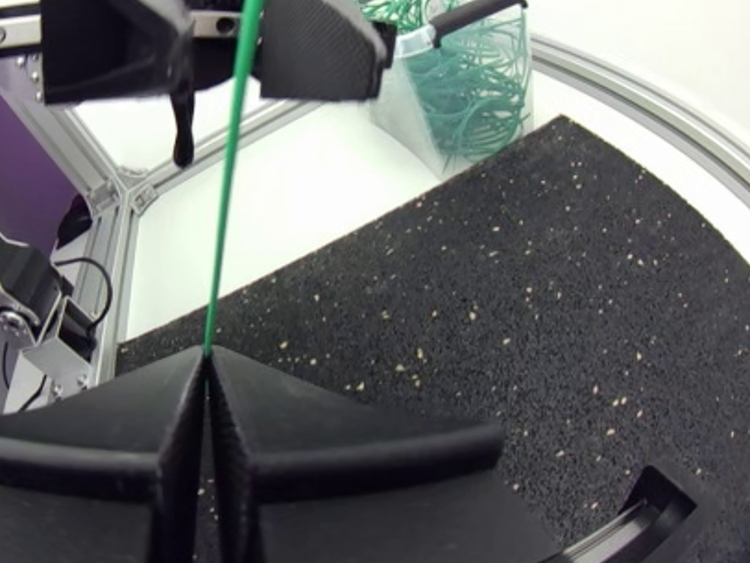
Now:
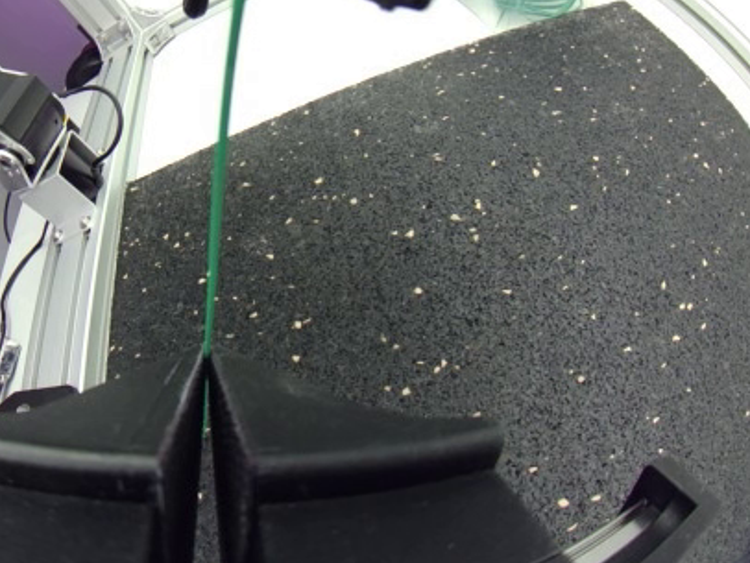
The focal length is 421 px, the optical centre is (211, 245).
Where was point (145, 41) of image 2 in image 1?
[130, 202]
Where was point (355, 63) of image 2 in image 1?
[317, 227]
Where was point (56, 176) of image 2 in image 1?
[55, 338]
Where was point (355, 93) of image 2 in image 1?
[316, 259]
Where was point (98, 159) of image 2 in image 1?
[92, 323]
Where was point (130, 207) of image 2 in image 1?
[121, 366]
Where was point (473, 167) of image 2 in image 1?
[416, 319]
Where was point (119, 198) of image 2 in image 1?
[111, 358]
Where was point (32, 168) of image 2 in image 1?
[36, 330]
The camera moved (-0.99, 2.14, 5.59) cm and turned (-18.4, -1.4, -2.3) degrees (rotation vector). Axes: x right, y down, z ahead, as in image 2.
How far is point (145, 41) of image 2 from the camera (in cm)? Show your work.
In image 1: (130, 202)
Lens distortion: too large to triangulate
Depth ≈ 61.7 cm
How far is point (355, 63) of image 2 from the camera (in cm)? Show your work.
In image 1: (317, 227)
Lens distortion: too large to triangulate
Depth ≈ 37.0 cm
